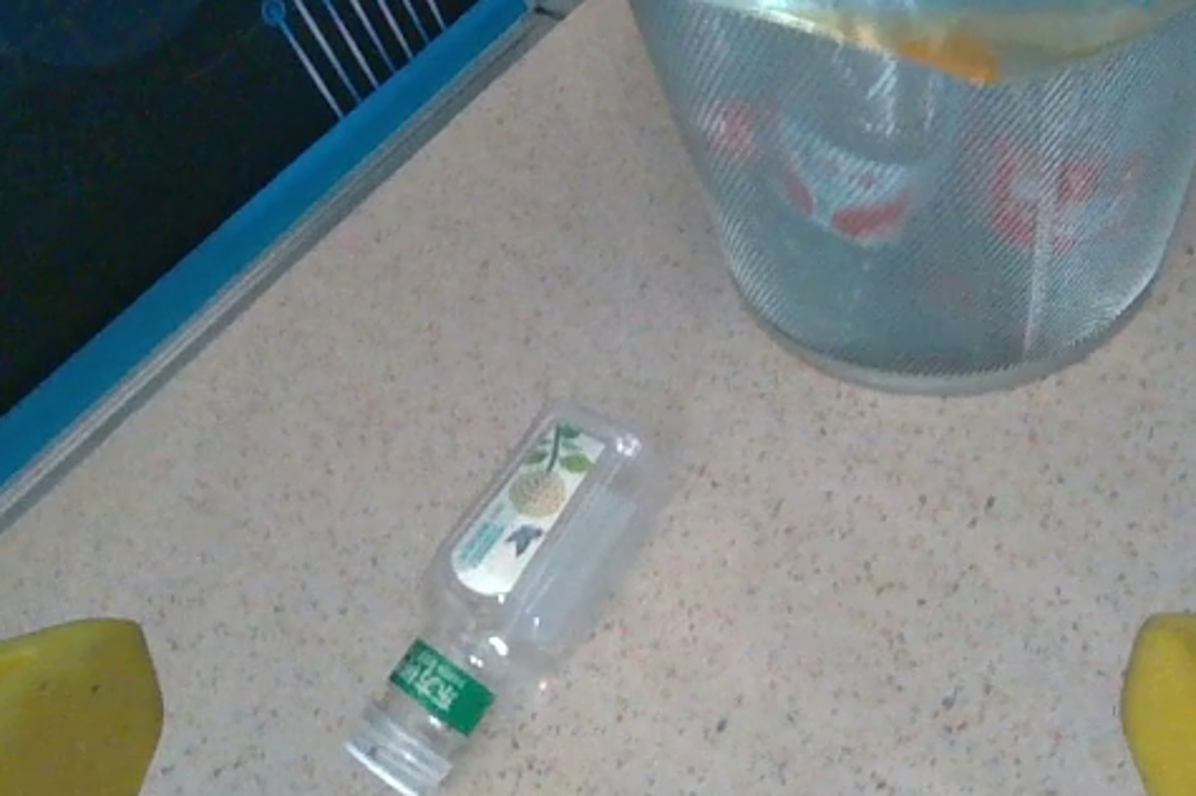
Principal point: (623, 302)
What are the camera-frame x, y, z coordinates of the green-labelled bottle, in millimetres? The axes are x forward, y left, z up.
(377, 45, -112)
